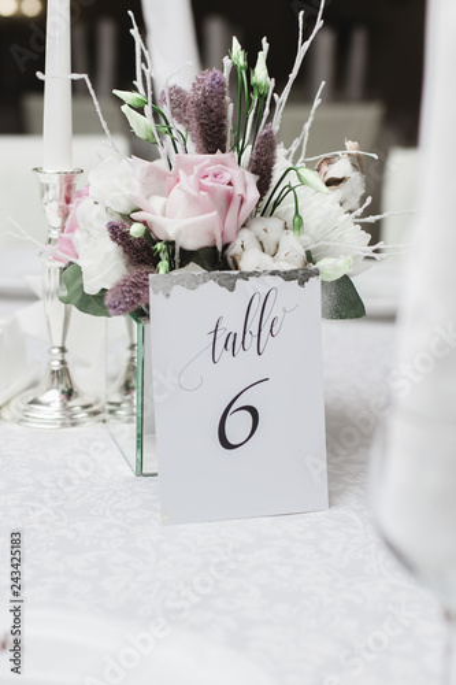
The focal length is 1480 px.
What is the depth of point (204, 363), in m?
0.92
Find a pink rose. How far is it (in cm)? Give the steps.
Location: (195, 199)
Opposite edges: (132, 199), (258, 199)
Size in pixels = 258 - 132 = 126 px
True size ≈ 7.7 cm
Distance = focal length * true size / size in pixels = 1480 * 7.7 / 126 = 90.4 cm
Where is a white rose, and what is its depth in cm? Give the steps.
Location: (96, 248)
Opposite edges: (88, 197), (103, 287)
Size in pixels = sqrt((103 - 88)^2 + (287 - 197)^2) = 91 px
True size ≈ 5.7 cm
Distance = focal length * true size / size in pixels = 1480 * 5.7 / 91 = 92.7 cm
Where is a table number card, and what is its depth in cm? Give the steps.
Location: (238, 393)
Opposite edges: (233, 273), (241, 517)
Size in pixels = sqrt((241 - 233)^2 + (517 - 273)^2) = 244 px
True size ≈ 15.2 cm
Distance = focal length * true size / size in pixels = 1480 * 15.2 / 244 = 92.2 cm
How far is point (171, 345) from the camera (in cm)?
91.0
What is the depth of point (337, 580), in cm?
82.4
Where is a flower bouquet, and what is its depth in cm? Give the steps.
Location: (214, 192)
Opposite edges: (69, 219), (362, 165)
Size in pixels = sqrt((362 - 69)^2 + (219 - 165)^2) = 298 px
True size ≈ 18.8 cm
Distance = focal length * true size / size in pixels = 1480 * 18.8 / 298 = 93.4 cm
